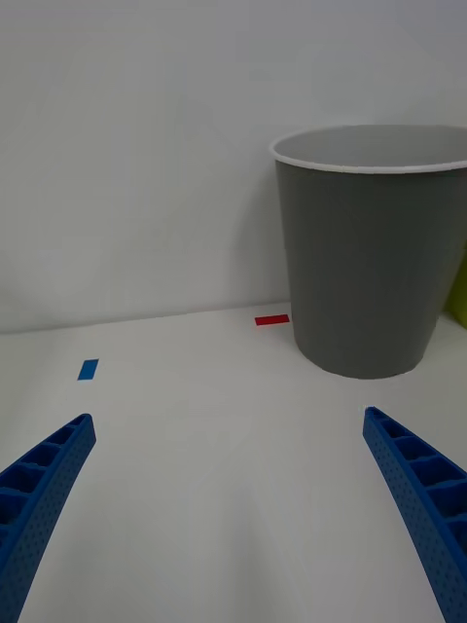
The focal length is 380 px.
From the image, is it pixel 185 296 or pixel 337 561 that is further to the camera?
pixel 185 296

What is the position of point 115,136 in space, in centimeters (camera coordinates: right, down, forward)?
(-13.2, -19.9, 42.9)

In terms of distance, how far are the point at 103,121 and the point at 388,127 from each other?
32.0 centimetres

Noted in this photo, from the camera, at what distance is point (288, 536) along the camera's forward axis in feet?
0.95

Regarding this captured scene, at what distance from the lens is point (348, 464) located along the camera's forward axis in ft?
1.10

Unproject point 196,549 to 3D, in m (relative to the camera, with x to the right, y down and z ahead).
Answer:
(-0.027, 0.178, 0.286)

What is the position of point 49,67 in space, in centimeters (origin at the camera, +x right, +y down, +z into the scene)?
(-18.8, -25.3, 38.9)

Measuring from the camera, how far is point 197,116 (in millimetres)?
424

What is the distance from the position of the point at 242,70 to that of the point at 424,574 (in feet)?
1.56

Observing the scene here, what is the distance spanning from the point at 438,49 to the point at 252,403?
42.9 cm

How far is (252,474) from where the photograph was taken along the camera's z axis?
0.34m

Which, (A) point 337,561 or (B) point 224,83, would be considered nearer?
(A) point 337,561

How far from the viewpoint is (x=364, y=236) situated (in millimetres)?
316

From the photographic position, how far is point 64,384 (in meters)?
0.46

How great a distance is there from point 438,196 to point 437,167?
0.081 feet

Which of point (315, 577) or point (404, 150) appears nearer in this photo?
point (315, 577)

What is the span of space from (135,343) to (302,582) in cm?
33.8

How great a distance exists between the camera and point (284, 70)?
0.41 meters

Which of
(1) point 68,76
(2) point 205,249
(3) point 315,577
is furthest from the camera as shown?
(2) point 205,249

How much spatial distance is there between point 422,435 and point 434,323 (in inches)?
4.69

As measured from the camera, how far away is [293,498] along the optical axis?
31.4cm

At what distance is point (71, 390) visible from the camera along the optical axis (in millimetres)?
444

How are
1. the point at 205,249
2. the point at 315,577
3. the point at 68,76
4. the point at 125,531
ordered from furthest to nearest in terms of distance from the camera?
the point at 205,249 > the point at 68,76 > the point at 125,531 > the point at 315,577
